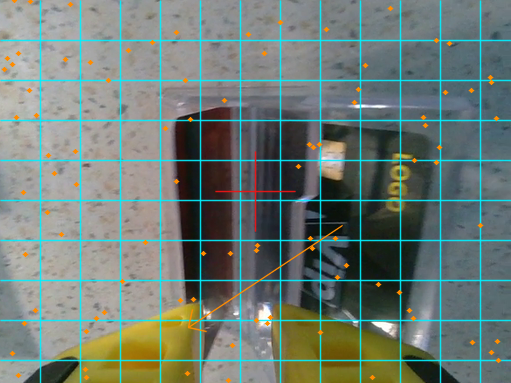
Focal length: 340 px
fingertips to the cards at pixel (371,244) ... Right by 3.6 cm, up by 1.9 cm and forward by 0.9 cm.
